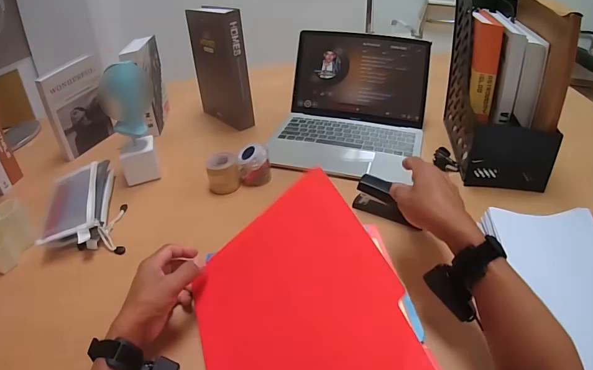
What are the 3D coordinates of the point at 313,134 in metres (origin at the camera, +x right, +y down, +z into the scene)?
(0.035, -0.106, 0.794)

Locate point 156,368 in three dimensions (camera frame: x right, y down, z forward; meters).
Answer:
(-0.152, 0.196, 0.361)

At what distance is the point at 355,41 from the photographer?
0.83 metres

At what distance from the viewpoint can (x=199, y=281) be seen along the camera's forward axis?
462 millimetres

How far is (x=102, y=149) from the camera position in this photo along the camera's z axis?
817 mm

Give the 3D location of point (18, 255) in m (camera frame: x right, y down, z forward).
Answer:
(-0.499, 0.110, 0.546)

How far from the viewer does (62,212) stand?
1.858 feet

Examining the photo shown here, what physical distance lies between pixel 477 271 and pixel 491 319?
0.05m

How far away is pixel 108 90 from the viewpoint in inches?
28.17

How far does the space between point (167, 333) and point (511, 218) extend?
1.705 ft

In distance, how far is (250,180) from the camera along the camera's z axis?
2.180ft

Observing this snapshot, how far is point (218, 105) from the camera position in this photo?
0.87 m

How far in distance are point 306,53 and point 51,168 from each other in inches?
26.42

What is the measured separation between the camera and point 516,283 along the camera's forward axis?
1.046ft

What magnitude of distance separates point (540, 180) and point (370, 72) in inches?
16.81

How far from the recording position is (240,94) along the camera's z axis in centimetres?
81.6

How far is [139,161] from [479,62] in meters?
0.65
